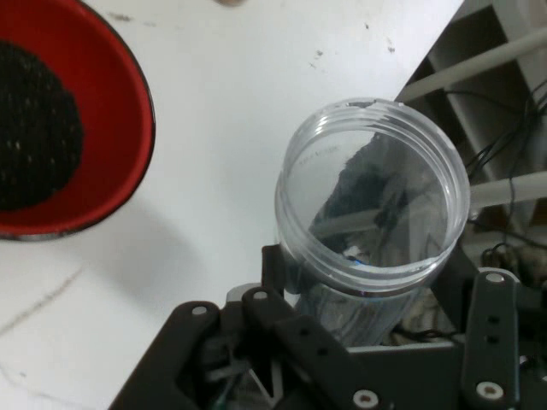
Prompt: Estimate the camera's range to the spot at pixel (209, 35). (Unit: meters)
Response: around 0.45 meters

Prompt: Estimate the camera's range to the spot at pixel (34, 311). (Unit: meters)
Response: around 0.33 meters

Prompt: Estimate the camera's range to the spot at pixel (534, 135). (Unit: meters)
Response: around 1.40 meters

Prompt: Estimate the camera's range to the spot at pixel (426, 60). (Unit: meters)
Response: around 1.38 meters

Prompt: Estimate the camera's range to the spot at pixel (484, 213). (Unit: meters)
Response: around 1.70 meters

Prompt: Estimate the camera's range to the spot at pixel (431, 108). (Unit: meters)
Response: around 1.61 meters

